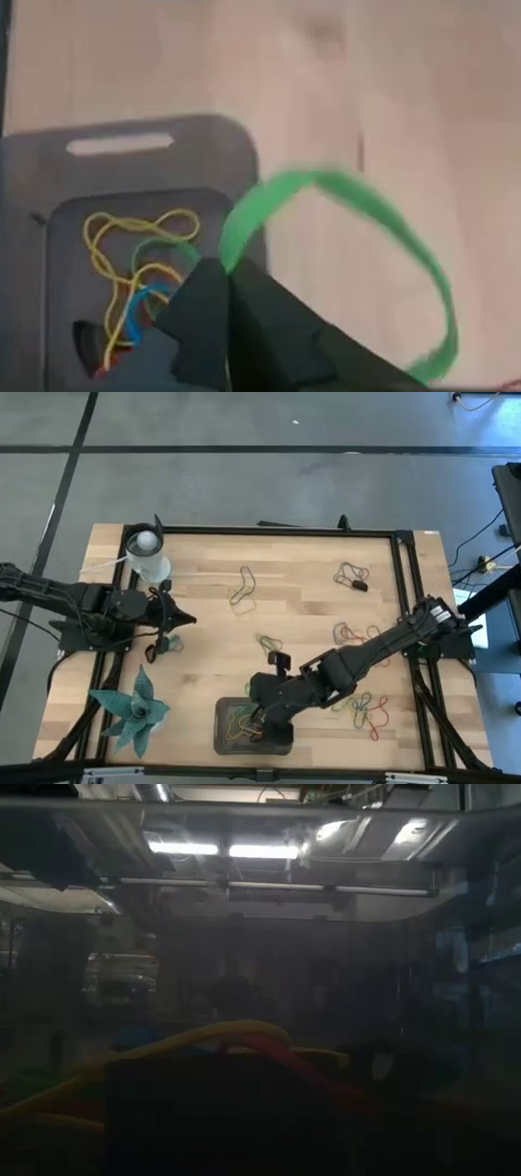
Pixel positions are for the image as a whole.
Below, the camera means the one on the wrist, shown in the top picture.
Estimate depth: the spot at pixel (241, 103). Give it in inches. 13.6in.
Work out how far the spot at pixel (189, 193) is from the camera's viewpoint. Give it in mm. 324mm.
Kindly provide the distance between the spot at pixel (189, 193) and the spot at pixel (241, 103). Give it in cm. 6.9cm.
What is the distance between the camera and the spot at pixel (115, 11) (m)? 0.362m.
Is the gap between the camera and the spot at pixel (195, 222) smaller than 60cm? Yes.
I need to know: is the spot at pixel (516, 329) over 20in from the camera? No.
